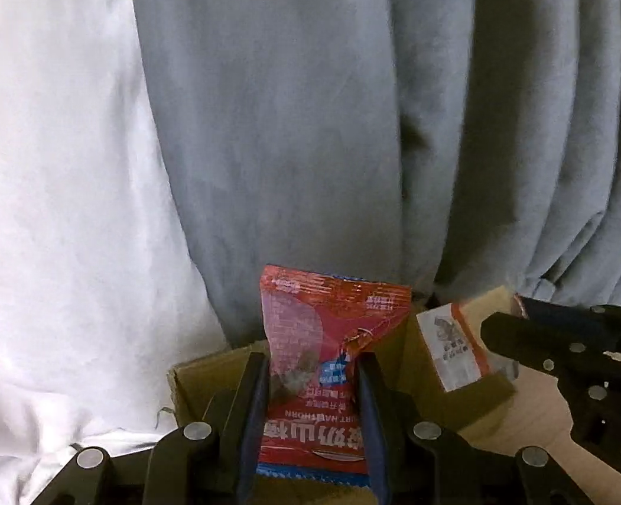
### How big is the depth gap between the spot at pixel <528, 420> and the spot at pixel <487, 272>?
5.9 cm

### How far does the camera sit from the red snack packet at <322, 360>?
10.9 cm

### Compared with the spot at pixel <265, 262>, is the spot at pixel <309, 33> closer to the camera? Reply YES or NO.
YES

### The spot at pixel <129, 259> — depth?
20.1 cm

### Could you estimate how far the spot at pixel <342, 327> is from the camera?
11.2 cm

